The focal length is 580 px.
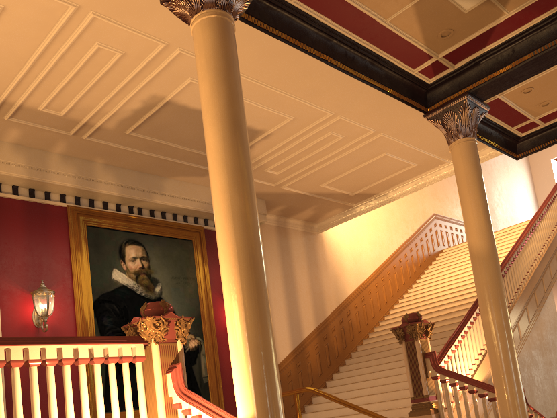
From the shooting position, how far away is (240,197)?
4603 mm

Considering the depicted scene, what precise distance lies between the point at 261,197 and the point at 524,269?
18.0 ft

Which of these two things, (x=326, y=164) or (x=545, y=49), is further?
(x=326, y=164)

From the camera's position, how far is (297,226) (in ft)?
42.9

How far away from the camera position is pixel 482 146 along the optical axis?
10750 millimetres

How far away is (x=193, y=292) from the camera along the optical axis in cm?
1014

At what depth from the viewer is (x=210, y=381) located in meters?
9.69

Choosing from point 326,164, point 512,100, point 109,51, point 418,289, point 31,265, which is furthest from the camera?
point 418,289

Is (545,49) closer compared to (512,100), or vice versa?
(545,49)

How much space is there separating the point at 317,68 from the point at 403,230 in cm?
921

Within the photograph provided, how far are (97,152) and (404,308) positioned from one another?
8.41 meters

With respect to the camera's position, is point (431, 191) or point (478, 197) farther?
point (431, 191)

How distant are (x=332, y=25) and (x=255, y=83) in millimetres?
1451

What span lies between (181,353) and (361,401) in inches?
242

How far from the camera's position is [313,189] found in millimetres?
11538

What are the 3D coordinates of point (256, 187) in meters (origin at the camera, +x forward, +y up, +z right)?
(11.04, 0.38, -0.41)

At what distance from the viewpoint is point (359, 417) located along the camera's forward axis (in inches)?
383

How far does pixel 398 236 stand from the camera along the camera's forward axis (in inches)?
627

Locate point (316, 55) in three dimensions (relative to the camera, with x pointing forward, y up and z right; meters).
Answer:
(6.85, 1.64, 0.39)

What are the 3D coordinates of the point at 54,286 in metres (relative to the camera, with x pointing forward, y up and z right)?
(8.48, -1.12, -3.22)

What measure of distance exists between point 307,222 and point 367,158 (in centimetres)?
306

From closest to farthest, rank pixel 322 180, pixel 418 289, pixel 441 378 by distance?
pixel 441 378 → pixel 322 180 → pixel 418 289

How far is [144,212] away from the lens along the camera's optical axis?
10119 millimetres
